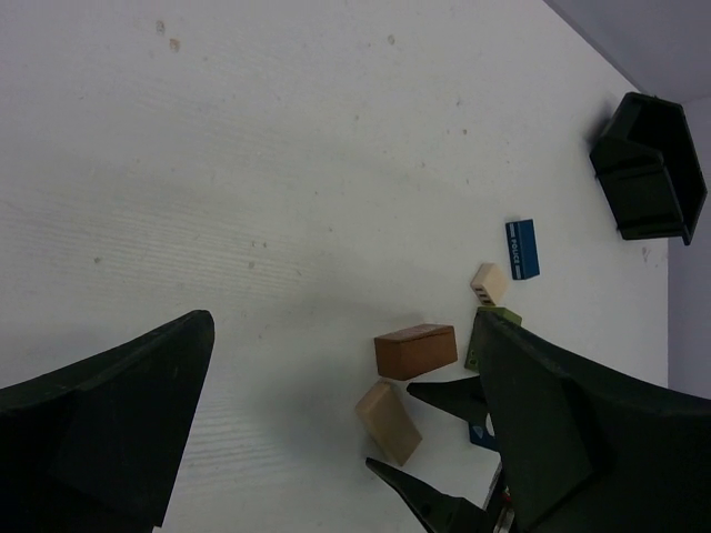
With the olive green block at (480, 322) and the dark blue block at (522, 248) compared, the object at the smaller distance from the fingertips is the olive green block.
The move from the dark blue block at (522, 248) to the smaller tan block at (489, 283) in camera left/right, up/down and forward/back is 44 mm left, 35 mm down and 35 mm back.
